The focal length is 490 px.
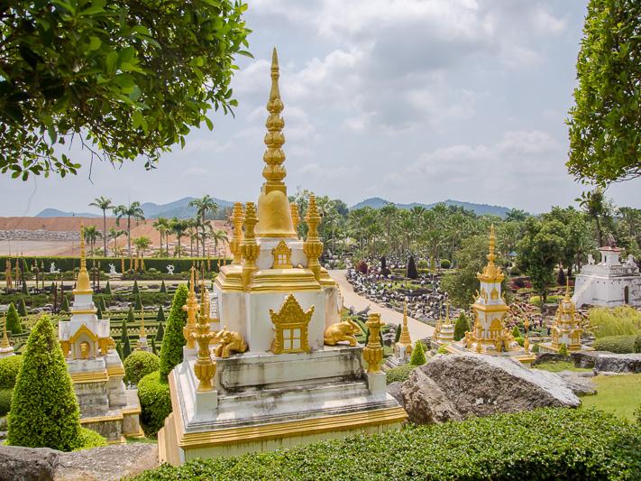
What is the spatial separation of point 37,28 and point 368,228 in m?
69.9

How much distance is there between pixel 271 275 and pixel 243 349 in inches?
52.8

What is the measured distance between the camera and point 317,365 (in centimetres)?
849

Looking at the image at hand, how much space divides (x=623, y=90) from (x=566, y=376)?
1108cm

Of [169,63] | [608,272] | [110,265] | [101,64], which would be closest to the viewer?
[101,64]

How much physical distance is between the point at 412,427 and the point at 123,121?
605cm

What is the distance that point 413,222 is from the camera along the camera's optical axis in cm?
7326

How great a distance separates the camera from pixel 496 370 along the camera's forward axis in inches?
427

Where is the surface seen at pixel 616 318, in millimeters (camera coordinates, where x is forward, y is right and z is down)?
(26781, 16355, 4291)

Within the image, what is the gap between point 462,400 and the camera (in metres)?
10.8

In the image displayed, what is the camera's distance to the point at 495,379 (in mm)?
10725

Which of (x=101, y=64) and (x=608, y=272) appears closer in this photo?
(x=101, y=64)

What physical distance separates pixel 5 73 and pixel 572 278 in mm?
60227

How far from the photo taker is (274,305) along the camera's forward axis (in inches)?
337

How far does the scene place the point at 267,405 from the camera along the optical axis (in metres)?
7.89

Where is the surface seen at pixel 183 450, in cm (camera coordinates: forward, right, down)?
(742, -205, 316)

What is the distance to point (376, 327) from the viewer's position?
8355 millimetres

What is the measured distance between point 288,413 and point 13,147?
529 cm

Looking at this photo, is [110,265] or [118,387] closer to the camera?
[118,387]

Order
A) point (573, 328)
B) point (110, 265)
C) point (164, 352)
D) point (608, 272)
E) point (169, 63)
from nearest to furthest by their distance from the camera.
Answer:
point (169, 63) < point (164, 352) < point (573, 328) < point (608, 272) < point (110, 265)

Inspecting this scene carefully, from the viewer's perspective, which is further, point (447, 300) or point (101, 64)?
point (447, 300)

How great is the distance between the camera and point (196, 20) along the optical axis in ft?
14.5

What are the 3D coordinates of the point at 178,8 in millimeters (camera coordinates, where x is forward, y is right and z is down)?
(4489, -1290, -2102)
